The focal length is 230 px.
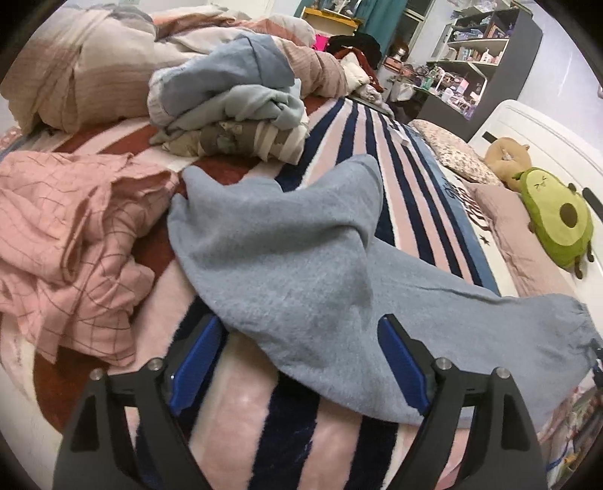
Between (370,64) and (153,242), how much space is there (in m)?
2.208

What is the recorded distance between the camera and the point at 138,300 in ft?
0.401

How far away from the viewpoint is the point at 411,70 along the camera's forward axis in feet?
5.971

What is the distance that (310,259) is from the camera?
0.134m

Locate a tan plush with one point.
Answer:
[505, 158]

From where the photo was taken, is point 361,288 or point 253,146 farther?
point 253,146

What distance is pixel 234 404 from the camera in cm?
11.4

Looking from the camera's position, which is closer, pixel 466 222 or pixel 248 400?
pixel 248 400

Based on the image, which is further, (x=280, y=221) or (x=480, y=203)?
(x=480, y=203)

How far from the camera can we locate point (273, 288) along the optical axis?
0.410ft

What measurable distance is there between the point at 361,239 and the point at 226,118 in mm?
232

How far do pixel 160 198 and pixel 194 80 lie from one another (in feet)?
0.524

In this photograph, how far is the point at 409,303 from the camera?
209mm

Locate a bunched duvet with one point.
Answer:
(82, 64)

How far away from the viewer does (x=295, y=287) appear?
0.409 ft

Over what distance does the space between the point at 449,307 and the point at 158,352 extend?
280 mm

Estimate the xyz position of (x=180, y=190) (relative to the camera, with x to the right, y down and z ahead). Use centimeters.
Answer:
(-12.6, -6.6, 21.5)

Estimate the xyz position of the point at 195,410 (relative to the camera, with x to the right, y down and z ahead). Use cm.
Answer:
(-6.1, 9.2, 10.2)

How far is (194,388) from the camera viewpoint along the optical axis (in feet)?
0.239
